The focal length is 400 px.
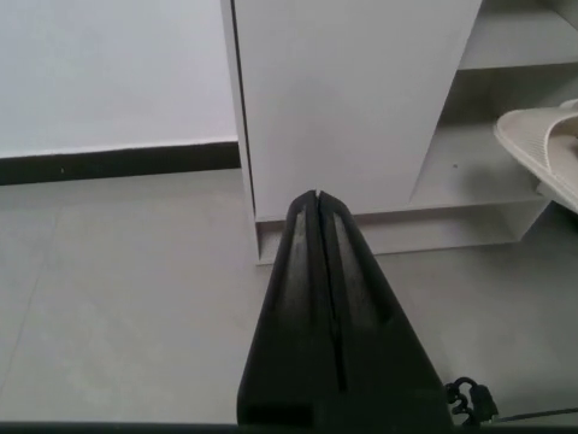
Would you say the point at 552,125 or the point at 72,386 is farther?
the point at 72,386

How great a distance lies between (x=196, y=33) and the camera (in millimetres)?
570

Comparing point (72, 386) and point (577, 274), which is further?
point (577, 274)

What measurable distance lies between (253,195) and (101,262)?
0.31 meters

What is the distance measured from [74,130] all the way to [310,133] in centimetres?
45.6

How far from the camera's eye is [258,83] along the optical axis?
0.38m

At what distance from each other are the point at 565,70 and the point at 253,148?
0.43 metres

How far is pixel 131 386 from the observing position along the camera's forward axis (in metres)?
0.53

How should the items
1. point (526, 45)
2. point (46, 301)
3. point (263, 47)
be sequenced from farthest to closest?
1. point (46, 301)
2. point (526, 45)
3. point (263, 47)

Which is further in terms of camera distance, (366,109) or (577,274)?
(577,274)

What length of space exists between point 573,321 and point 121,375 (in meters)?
0.69

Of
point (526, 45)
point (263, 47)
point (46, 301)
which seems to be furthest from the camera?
point (46, 301)

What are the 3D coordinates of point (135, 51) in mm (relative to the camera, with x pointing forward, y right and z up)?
(580, -231, 248)

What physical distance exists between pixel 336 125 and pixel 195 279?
344 mm

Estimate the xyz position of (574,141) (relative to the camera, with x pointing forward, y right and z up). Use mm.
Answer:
(364, 267, 70)

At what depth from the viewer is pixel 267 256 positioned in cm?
63.5

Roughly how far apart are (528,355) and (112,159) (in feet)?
2.48

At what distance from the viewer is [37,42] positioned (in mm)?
555

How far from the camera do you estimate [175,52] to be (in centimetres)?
58.8

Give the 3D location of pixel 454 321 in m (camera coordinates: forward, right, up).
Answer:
(0.601, 0.256, -0.162)

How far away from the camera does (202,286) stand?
2.036 ft

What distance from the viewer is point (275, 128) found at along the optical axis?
1.407ft

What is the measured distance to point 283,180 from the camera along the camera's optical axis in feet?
1.61
